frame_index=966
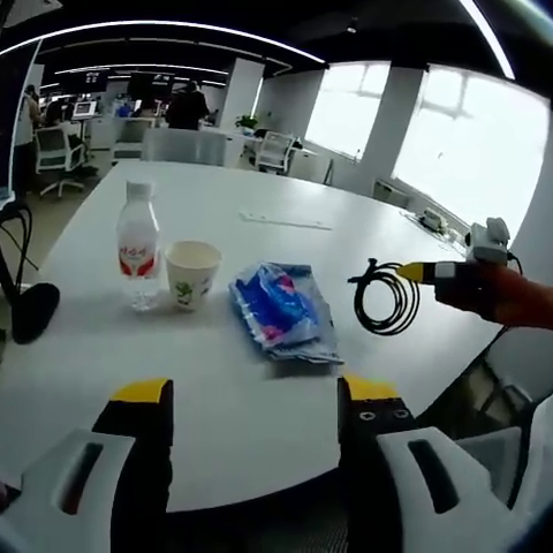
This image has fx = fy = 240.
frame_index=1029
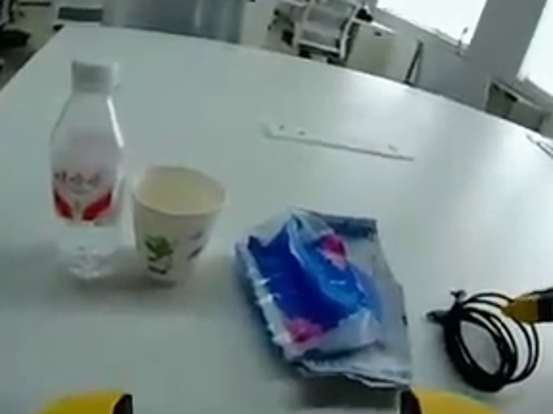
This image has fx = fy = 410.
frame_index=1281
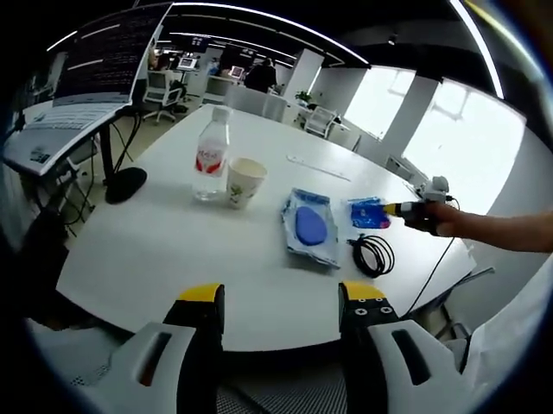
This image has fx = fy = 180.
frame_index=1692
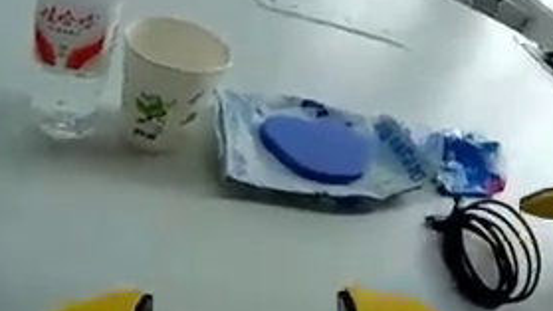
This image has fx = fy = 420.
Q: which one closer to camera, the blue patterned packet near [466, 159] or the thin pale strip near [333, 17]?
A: blue patterned packet
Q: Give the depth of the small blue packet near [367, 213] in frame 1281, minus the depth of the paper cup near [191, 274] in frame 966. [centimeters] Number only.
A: 16.4
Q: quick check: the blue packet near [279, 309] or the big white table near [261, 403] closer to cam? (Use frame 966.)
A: big white table
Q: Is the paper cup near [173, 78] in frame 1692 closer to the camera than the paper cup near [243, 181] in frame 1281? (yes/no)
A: yes
